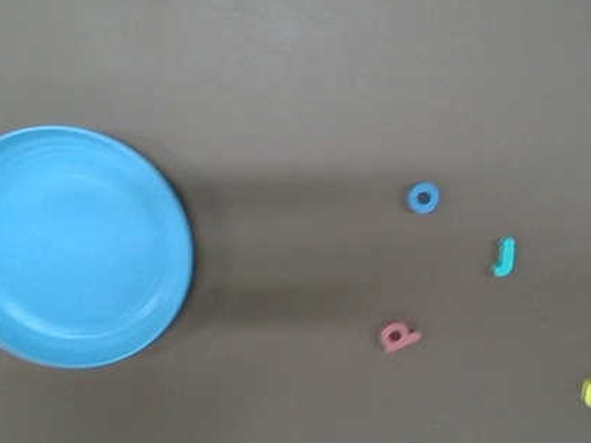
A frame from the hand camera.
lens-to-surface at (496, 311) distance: 0.491 metres
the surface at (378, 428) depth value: 0.510 metres
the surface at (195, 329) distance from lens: 0.474 metres
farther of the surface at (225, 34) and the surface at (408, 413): the surface at (408, 413)
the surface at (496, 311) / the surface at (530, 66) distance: 0.206 metres
